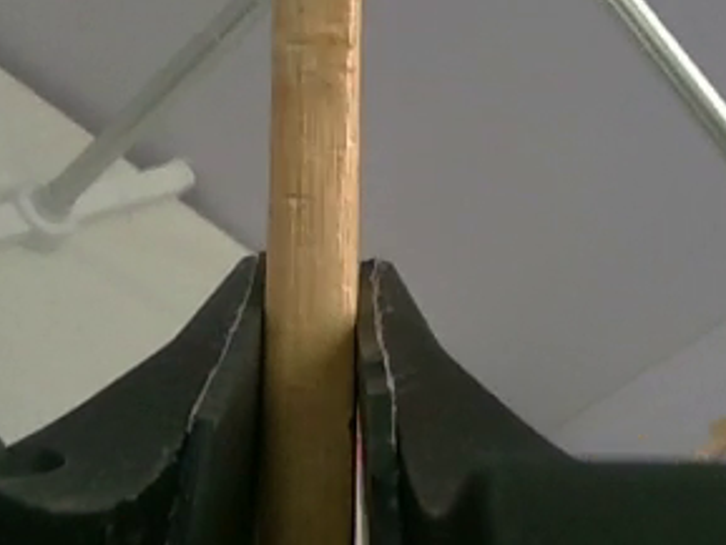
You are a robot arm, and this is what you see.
### Let me check the distance from the point at <249, 345> to the point at <222, 322>. (in cm) Number only.
0.5

### Which of the point at <249, 345> and the point at <13, 106> is the camera farther from?
point at <13, 106>

### the depth at the point at <310, 377>? (in cm) Number only.
11.5

### What's the camera's distance to the point at <568, 219>? (in cm) Number only.
94.7

